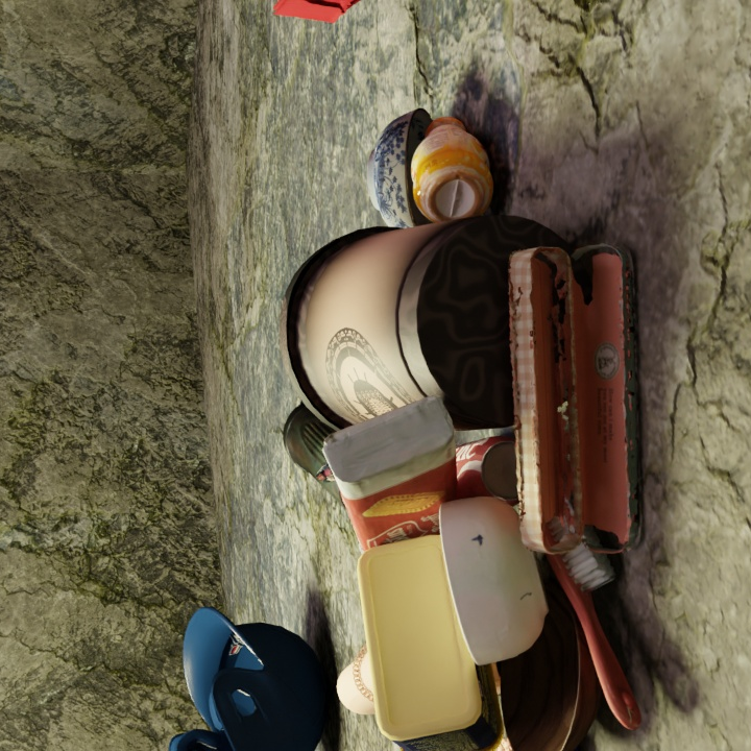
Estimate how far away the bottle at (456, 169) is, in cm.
76.7
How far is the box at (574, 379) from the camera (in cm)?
56.8
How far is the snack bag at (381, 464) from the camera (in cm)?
64.9
